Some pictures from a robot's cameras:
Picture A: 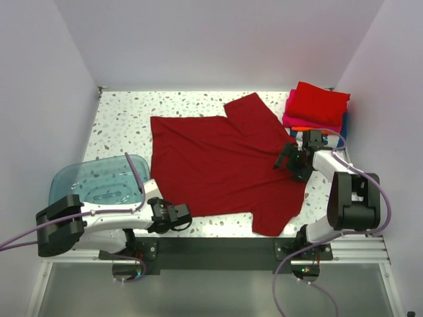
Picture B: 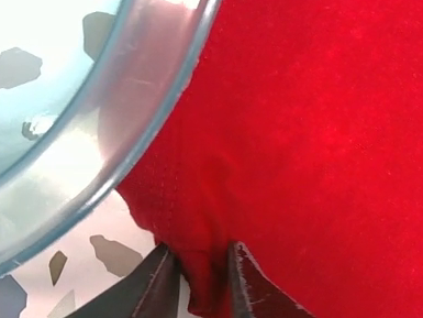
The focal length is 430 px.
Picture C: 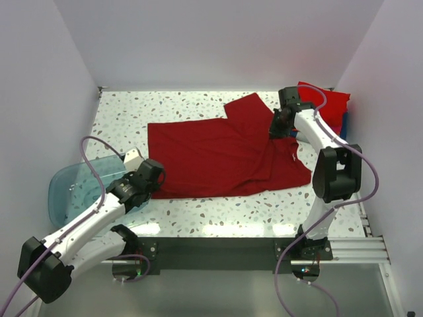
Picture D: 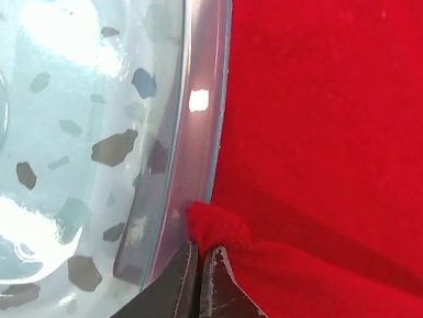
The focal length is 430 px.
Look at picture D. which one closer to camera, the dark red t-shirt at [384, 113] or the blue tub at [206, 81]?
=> The blue tub
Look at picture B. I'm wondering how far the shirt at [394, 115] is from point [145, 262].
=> 96 millimeters
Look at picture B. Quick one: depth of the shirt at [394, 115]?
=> 145 millimeters
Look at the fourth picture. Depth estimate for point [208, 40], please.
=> 165 millimeters
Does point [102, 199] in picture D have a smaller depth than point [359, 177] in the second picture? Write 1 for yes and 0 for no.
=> 0
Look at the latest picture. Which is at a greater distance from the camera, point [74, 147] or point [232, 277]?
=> Point [74, 147]
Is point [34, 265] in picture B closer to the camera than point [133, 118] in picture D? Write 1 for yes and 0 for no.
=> 1
